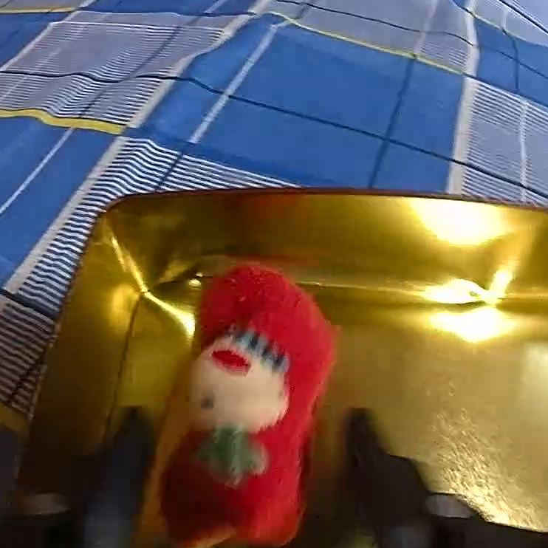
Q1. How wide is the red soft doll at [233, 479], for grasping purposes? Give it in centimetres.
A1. 3.0 centimetres

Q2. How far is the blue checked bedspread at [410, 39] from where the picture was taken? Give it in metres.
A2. 0.281 metres

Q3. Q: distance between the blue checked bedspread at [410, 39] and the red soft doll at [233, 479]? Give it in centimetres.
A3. 32.4 centimetres

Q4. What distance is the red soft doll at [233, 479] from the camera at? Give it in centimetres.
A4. 8.9 centimetres

